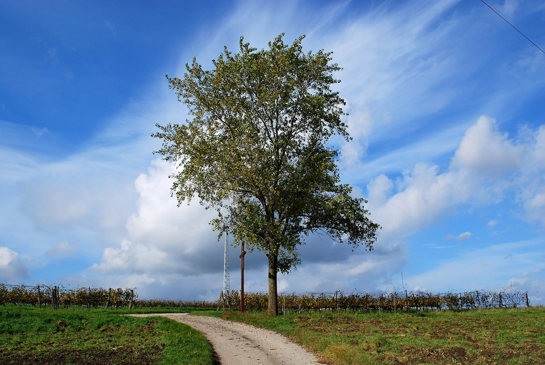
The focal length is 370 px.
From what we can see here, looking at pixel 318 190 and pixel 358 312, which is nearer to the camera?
pixel 318 190

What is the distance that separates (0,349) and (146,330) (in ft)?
17.6

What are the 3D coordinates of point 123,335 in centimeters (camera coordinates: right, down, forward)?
(-593, 608, 1477)

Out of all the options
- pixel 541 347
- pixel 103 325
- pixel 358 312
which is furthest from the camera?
pixel 358 312

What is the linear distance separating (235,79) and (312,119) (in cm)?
586

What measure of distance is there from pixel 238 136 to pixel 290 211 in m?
5.78

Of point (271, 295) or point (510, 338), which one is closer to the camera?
point (510, 338)

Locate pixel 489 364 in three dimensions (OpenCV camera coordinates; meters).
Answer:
(5.79, 4.86, 9.91)

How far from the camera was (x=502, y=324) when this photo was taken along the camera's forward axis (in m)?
16.9

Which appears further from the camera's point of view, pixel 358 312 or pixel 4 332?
pixel 358 312

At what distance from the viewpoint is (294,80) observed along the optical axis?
24.7 m

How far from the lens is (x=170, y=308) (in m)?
33.8

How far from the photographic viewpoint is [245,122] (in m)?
24.5

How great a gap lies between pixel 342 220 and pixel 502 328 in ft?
35.5

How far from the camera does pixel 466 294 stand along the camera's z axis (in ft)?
115

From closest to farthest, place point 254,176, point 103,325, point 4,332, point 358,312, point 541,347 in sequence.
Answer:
point 541,347, point 4,332, point 103,325, point 254,176, point 358,312

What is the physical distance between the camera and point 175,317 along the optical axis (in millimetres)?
24250

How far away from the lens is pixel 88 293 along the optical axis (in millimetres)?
31344

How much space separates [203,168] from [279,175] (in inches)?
190

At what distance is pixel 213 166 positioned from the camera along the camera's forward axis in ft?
77.6

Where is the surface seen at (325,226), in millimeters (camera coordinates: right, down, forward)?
(3580, 2928, 24875)

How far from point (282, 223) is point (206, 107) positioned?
30.9 ft

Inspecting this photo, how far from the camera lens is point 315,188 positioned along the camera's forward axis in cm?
2323
